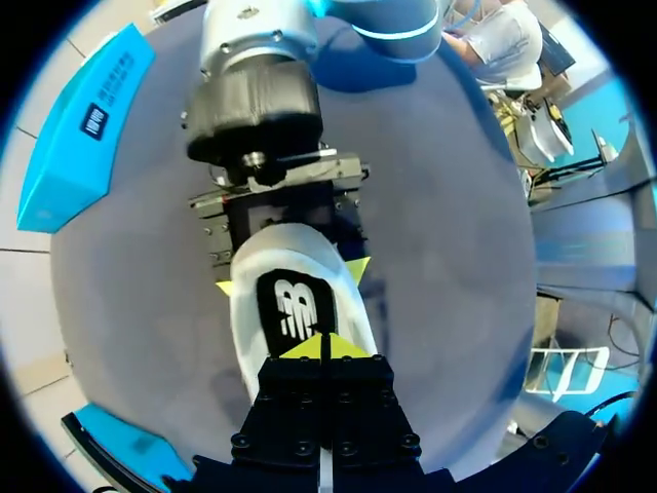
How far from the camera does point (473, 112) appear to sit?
0.748 ft

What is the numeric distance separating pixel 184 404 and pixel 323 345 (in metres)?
0.258

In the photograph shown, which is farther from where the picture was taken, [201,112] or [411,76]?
[411,76]

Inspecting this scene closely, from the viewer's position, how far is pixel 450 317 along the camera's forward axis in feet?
0.694

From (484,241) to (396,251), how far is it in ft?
0.410

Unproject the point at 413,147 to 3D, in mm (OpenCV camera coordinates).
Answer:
(100, -121, 218)

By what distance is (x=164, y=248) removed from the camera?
0.645 ft

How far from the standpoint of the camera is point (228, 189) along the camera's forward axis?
0.141 metres

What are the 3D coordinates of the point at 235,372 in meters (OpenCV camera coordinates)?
(-0.099, 0.131, 0.195)

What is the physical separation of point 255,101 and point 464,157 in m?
0.266

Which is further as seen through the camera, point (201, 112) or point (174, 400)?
point (174, 400)

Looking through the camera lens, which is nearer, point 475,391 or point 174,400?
point 174,400

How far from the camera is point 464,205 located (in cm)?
21.8

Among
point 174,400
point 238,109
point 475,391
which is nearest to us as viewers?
point 238,109

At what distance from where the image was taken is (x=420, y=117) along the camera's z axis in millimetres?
221

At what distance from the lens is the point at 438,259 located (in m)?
0.213

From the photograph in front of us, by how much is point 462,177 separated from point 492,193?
0.184 feet

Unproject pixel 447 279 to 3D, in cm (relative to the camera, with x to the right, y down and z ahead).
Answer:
(13.3, 3.1, 21.3)

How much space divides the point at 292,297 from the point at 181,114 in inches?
11.18

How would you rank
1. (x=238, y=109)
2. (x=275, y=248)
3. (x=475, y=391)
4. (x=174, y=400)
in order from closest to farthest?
(x=238, y=109) < (x=275, y=248) < (x=174, y=400) < (x=475, y=391)

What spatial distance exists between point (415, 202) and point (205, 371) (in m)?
0.301

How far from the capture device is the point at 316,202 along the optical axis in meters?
0.206

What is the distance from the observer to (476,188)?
22.1 centimetres
